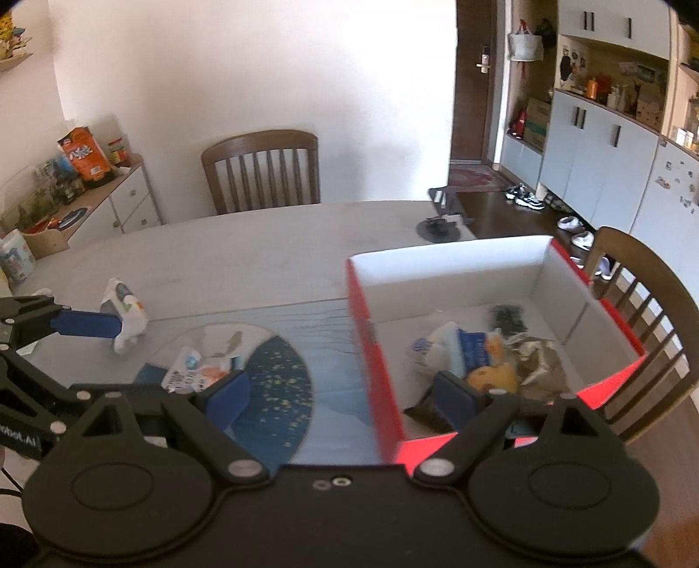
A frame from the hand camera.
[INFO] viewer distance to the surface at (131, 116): 93 cm
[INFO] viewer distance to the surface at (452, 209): 52 cm
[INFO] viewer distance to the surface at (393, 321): 41 cm
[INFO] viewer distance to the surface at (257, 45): 86 cm
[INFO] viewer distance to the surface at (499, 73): 210 cm
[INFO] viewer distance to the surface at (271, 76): 95 cm
